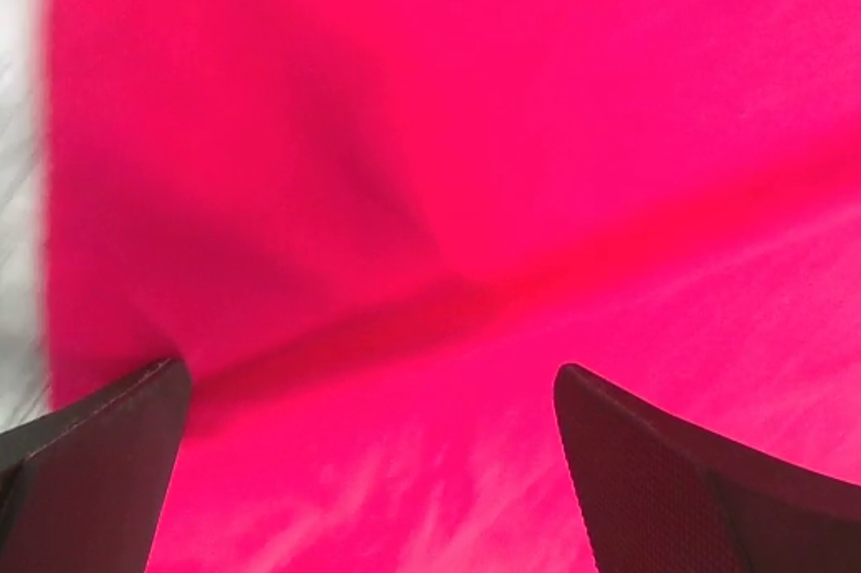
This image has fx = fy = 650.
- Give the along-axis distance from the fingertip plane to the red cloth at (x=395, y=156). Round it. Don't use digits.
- Three centimetres.
